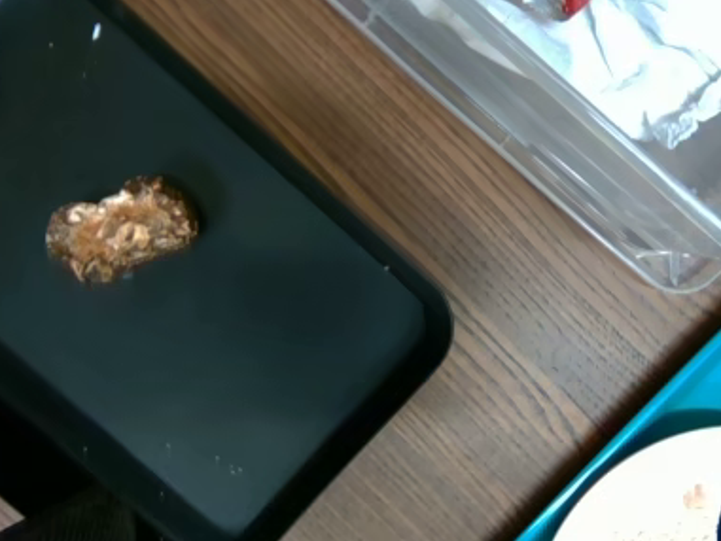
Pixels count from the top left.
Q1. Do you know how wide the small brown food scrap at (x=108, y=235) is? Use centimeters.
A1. 3.1 cm.

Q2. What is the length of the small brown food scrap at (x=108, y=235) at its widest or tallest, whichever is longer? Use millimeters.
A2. 63 mm.

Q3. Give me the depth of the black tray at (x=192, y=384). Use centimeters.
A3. 29.4 cm.

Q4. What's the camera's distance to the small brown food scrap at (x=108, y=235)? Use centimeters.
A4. 26.6 cm.

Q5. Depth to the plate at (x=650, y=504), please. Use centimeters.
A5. 29.6 cm.

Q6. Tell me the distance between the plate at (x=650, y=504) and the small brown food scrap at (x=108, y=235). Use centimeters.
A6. 27.8 cm.

